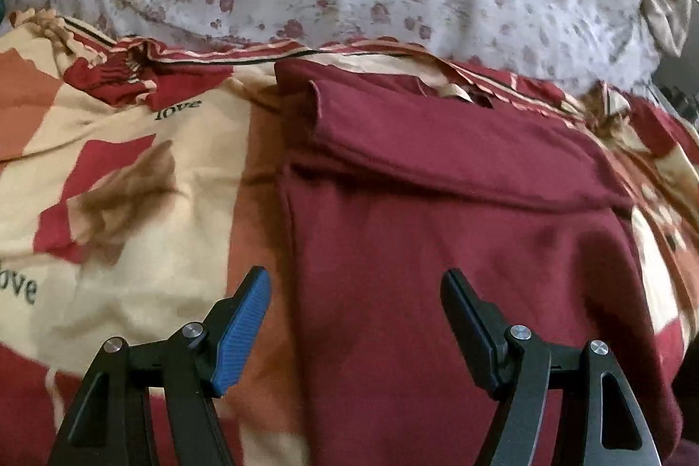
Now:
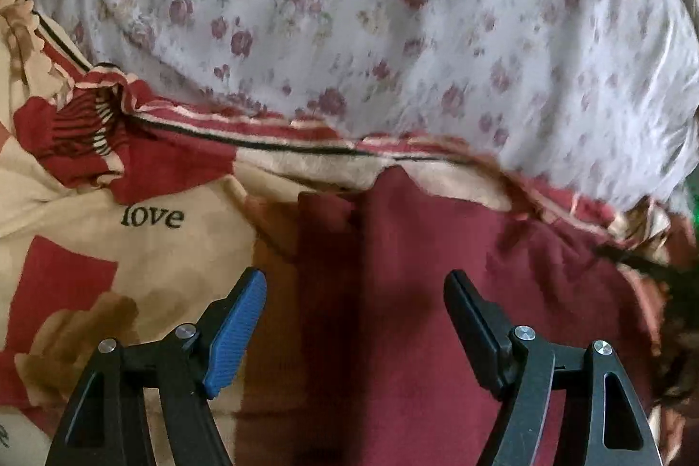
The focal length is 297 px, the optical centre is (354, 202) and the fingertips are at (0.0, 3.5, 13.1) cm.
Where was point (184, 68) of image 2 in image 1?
[189, 26]
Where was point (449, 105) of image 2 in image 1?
[377, 16]
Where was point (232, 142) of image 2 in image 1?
[229, 63]
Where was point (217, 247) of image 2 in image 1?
[225, 116]
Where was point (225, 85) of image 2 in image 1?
[219, 31]
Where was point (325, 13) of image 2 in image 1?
out of view
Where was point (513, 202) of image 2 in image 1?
[450, 79]
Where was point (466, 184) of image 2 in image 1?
[404, 68]
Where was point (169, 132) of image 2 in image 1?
[184, 66]
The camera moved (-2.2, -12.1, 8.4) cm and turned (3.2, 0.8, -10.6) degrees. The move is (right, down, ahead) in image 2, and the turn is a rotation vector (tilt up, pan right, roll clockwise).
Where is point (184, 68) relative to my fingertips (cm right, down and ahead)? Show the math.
Match in image 1: (189, 26)
Lens distortion: too large to triangulate
Depth ≈ 20.3 cm
Right of the camera ≈ -14.5 cm
Down from the camera ≈ -11.4 cm
From the fingertips = (right, down, depth) - fingertips = (-14.5, -11.4, 20.3) - (0.0, 3.5, 13.1) = (-14.5, -14.9, 7.2) cm
If I closed now, would that point be between the fingertips? no
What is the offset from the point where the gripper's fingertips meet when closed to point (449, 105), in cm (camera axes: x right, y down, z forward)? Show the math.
Match in image 1: (377, 16)
Lens distortion: too large to triangulate
Depth ≈ 25.4 cm
Right of the camera ≈ 8.7 cm
Down from the camera ≈ -9.0 cm
From the fingertips = (right, down, depth) - fingertips = (8.7, -9.0, 25.4) - (0.0, 3.5, 13.1) = (8.7, -12.5, 12.3) cm
If I closed now, would that point be between the fingertips? no
